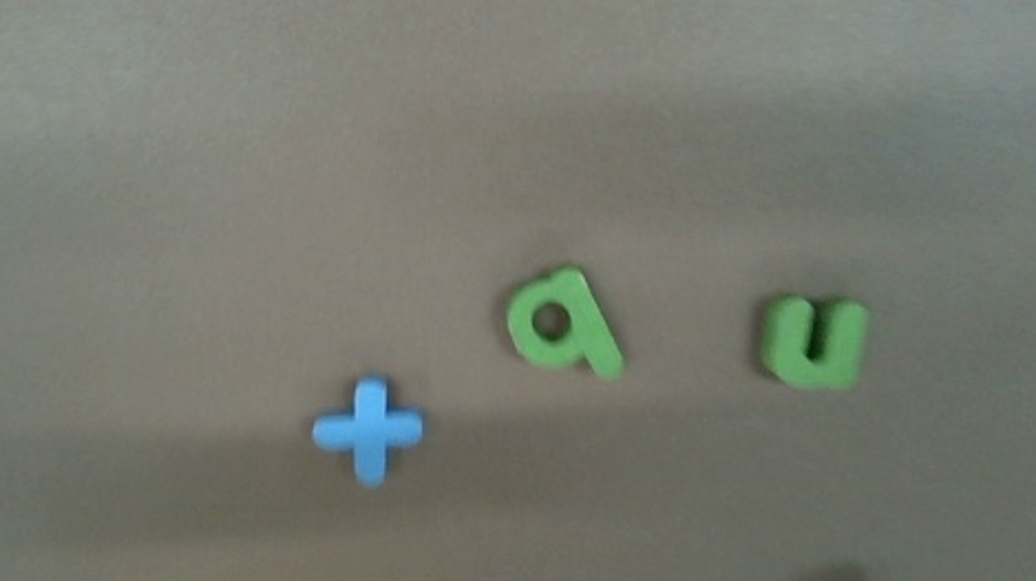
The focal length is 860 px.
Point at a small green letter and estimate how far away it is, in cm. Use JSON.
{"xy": [579, 336], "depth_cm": 22.9}
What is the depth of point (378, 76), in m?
0.220
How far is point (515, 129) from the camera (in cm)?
22.3
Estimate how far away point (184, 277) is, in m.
0.235
